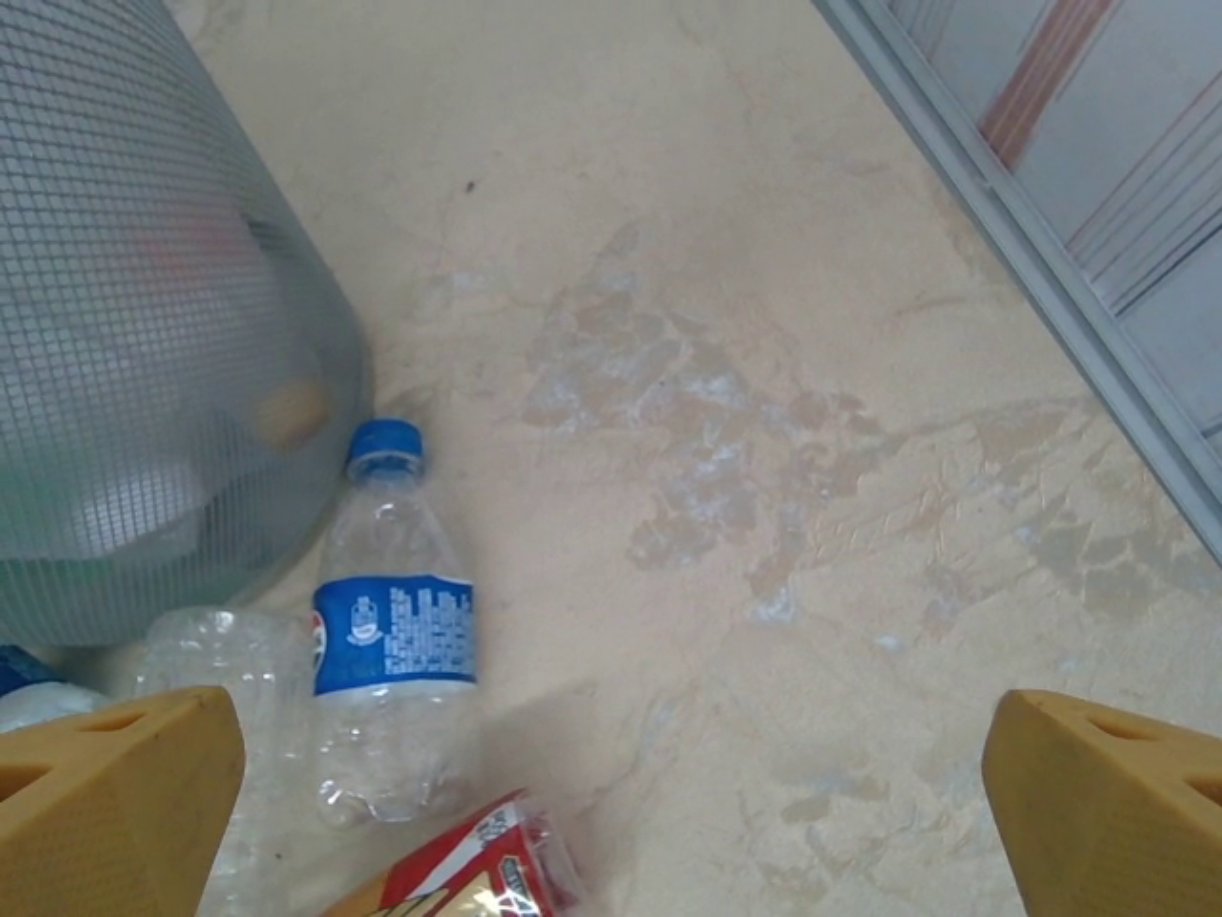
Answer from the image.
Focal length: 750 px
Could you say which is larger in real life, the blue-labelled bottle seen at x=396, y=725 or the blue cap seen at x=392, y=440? the blue-labelled bottle
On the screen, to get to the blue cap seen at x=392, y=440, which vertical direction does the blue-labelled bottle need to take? up
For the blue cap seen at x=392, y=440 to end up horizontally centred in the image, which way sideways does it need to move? right
